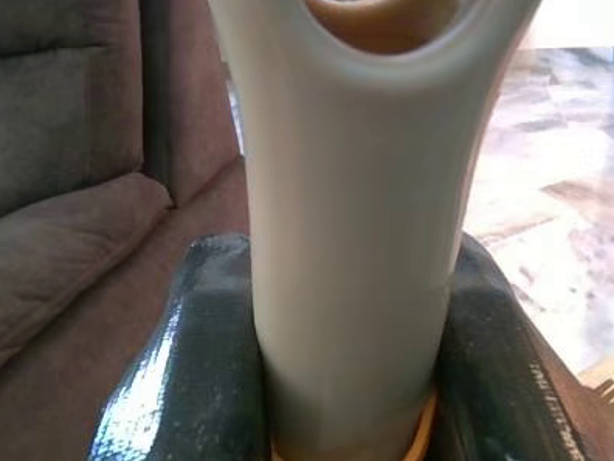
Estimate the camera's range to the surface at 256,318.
6.5 cm
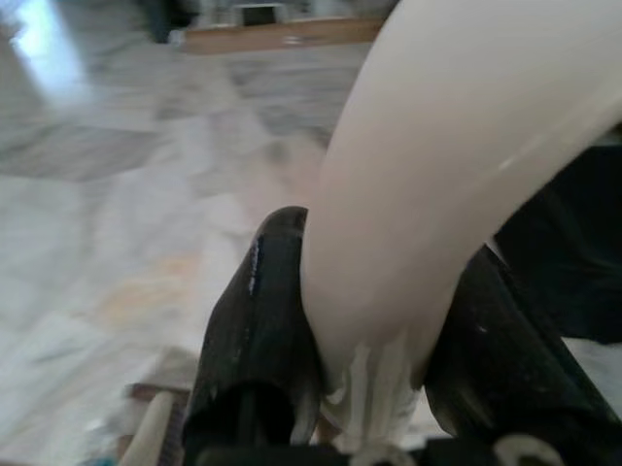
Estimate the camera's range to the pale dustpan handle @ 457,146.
7.1 cm
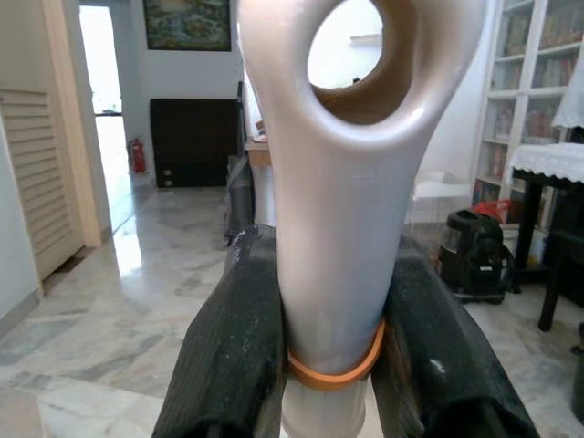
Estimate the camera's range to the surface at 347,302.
6.2 cm
